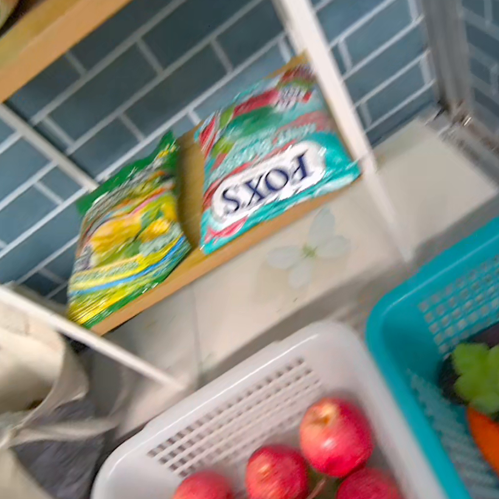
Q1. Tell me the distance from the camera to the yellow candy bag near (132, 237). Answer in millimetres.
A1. 363

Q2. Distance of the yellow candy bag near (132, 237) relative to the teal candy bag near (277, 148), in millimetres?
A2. 149

